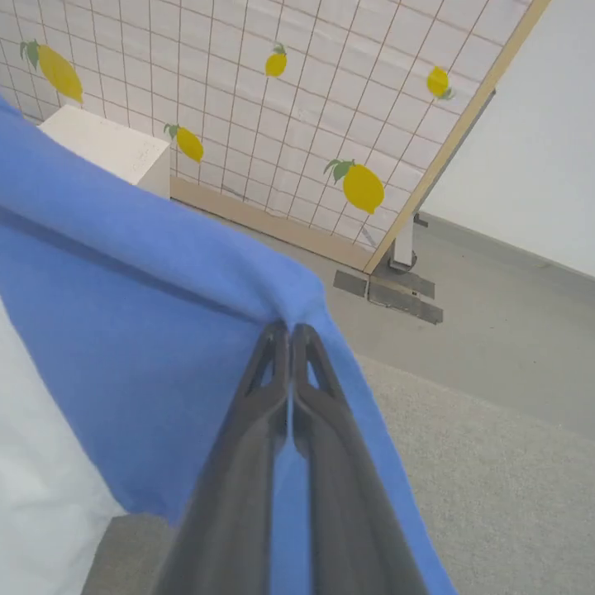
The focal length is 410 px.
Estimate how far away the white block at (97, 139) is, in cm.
74.3
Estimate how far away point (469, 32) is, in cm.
51.3
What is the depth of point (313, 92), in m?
0.63
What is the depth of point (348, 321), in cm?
82.0
